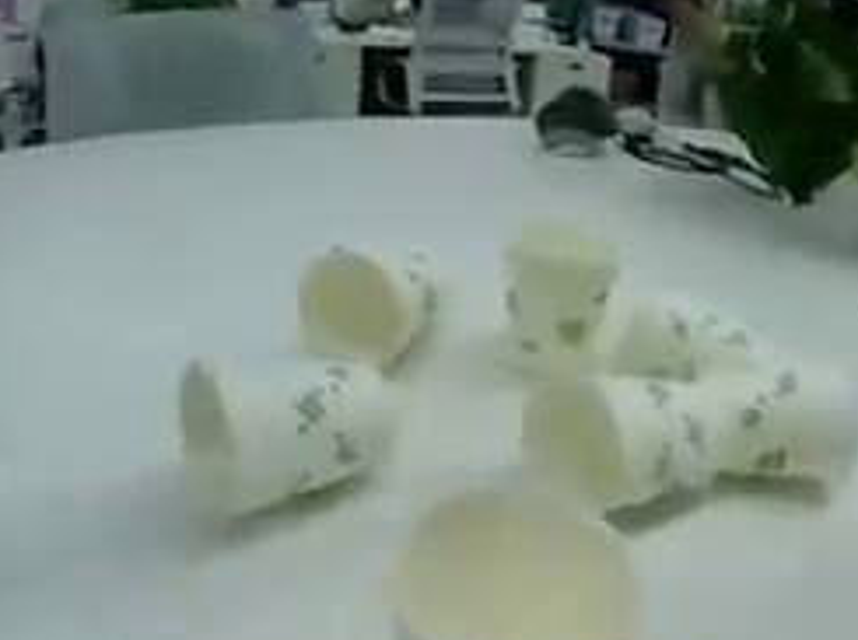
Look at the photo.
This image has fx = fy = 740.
Question: What would you say the width of the white paper cup @ (274, 428) is?
A. 5.9 cm
B. 57.8 cm
C. 12.6 cm
D. 27.0 cm
Answer: A

Question: longest dimension the white paper cup @ (274, 428)
A. 9.5 cm
B. 4.4 cm
Answer: A

Question: Order the white paper cup @ (274, 428) and the potted plant by distance to the camera: which is closest?
A. the white paper cup
B. the potted plant
Answer: A

